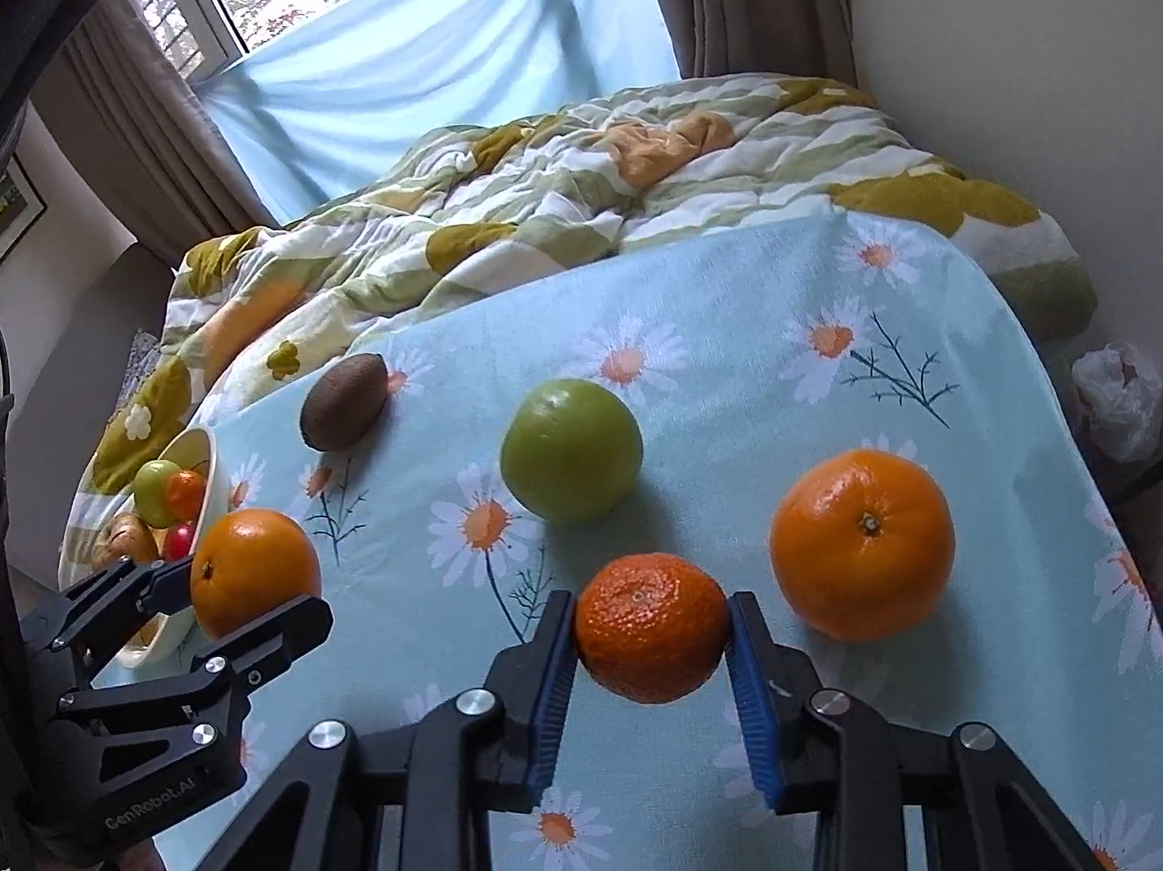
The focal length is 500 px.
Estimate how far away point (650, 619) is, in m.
0.103
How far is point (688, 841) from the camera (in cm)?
13.4
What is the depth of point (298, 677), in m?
0.195
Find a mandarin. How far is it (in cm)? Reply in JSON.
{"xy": [861, 538], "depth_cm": 12.7}
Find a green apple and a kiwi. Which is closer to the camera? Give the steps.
Green apple: at (571, 449), depth ≈ 16.5 cm
Kiwi: at (343, 405), depth ≈ 23.9 cm
Depths: 16.5 < 23.9
Answer: green apple
